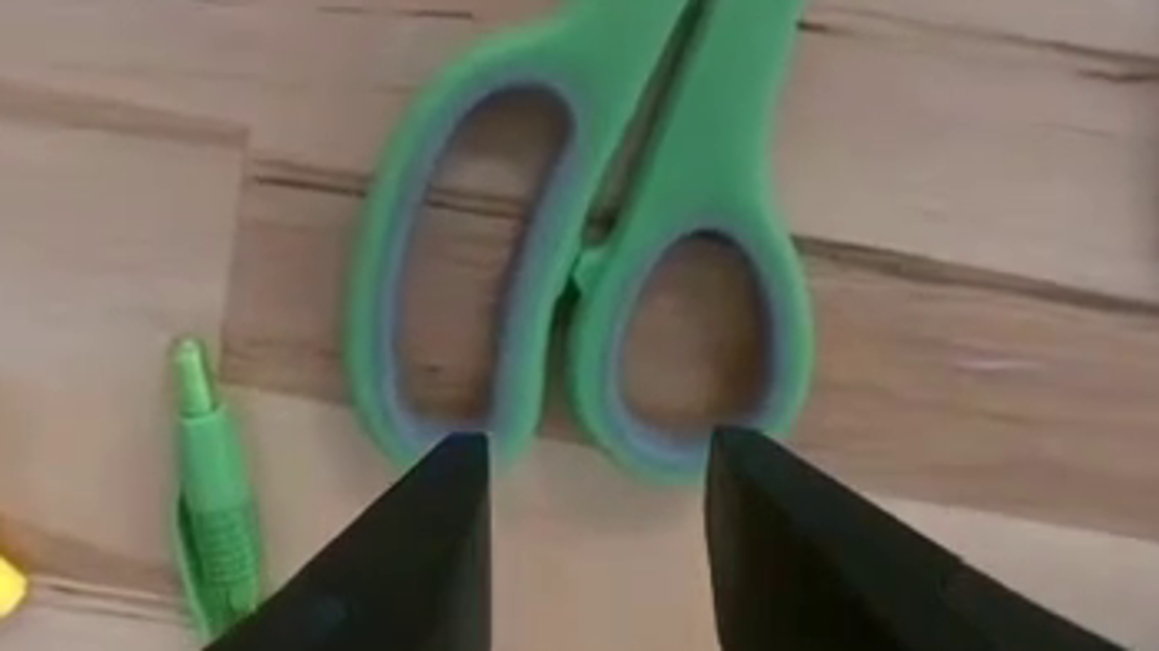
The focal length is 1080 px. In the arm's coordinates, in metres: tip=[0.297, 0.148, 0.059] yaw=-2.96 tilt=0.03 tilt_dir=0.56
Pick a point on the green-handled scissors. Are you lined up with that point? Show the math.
Green-handled scissors: at (728, 94)
Going straight down, the gripper lands at: (576, 271)
Offset right in the picture ≈ 0.021 m
Offset up in the picture ≈ 0.027 m
Picture right, in the arm's axes = (cos(yaw), sin(yaw)) = (cos(-2.96), sin(-2.96)) = (-0.984, -0.181)
Picture up, in the arm's axes = (-sin(yaw), cos(yaw)) = (0.181, -0.984)
Move = offset right * picture right + offset up * picture up = 0.021 * (-0.984, -0.181) + 0.027 * (0.181, -0.984) = (-0.016, -0.030) m
Target = tip + move = (0.297, 0.148) + (-0.016, -0.030) = (0.281, 0.118) m
Length of the move = sqrt((-0.016)^2 + (-0.030)^2) = 0.034 m
Lined up (within 0.02 m)? 0.034 >= 0.02, so no
